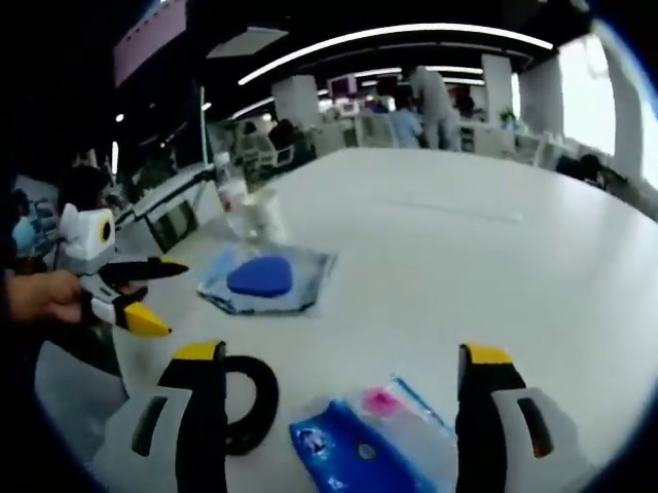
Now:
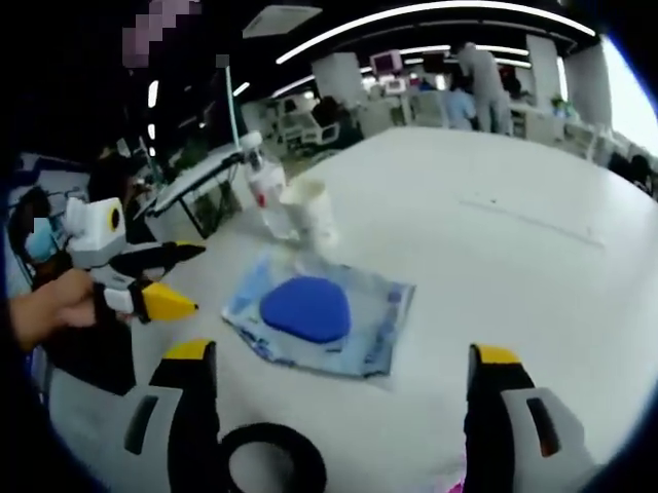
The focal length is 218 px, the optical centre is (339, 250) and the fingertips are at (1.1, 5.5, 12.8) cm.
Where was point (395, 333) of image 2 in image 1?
[320, 279]
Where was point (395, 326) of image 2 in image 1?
[322, 277]
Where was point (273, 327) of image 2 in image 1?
[237, 292]
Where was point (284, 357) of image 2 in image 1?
[245, 309]
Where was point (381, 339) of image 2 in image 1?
[313, 286]
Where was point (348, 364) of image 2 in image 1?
[289, 304]
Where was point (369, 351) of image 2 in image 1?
[304, 294]
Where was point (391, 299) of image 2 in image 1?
[320, 263]
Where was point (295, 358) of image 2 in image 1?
[253, 308]
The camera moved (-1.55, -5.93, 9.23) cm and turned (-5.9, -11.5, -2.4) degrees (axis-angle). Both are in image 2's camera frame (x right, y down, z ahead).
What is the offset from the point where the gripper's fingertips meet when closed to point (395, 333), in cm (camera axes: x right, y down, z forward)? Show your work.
Same point in image 1: (320, 279)
Lens distortion: too large to triangulate
Depth by eye ~ 16.3 cm
Right of the camera ~ 4.5 cm
Down from the camera ~ 6.7 cm
Offset = (right, down, depth) - fingertips = (4.5, 6.7, 16.3) - (1.1, 5.5, 12.8) = (3.4, 1.2, 3.5) cm
If I closed now, would that point be between the fingertips? no
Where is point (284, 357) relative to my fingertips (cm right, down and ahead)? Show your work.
Same point in image 1: (245, 309)
Lens distortion: too large to triangulate
Depth by eye ~ 18.3 cm
Right of the camera ~ -5.2 cm
Down from the camera ~ 10.2 cm
Offset = (right, down, depth) - fingertips = (-5.2, 10.2, 18.3) - (1.1, 5.5, 12.8) = (-6.3, 4.7, 5.5) cm
If I closed now, would that point be between the fingertips? no
